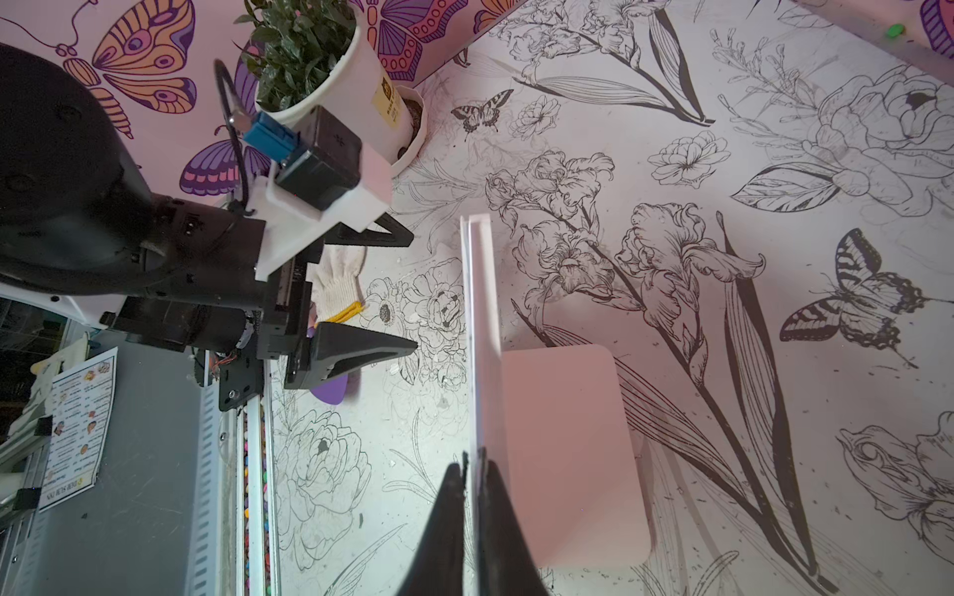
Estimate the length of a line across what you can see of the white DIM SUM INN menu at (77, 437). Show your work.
True size ≈ 21.3 cm
Edges: (73, 495), (83, 362)
Apparent size = √((83 - 73)² + (495 - 362)²) = 133 px
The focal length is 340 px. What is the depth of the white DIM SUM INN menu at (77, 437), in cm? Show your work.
Depth = focal length × true size / apparent size = 340 × 21.3 / 133 = 54.5 cm
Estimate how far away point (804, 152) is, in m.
0.28
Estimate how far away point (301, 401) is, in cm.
40.9
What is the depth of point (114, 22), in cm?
43.2
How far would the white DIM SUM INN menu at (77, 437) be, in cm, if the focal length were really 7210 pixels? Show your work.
Depth = focal length × true size / apparent size = 7210 × 21.3 / 133 = 1154.7 cm
